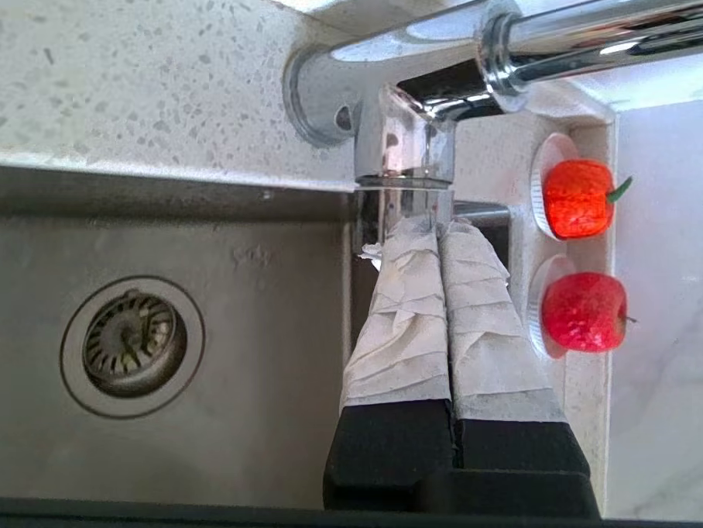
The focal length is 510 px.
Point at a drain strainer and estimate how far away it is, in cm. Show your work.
Position in the image: (132, 340)
Opposite edges: (63, 346), (202, 346)
Size in the image = 202 − 63 = 139 px
True size ≈ 11.0 cm
Distance from the camera = focal length × true size ÷ size in the image = 510 × 11.0 ÷ 139 = 40.4 cm
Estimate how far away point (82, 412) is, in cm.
38.0
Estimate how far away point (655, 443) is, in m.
0.52
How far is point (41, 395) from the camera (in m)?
0.36
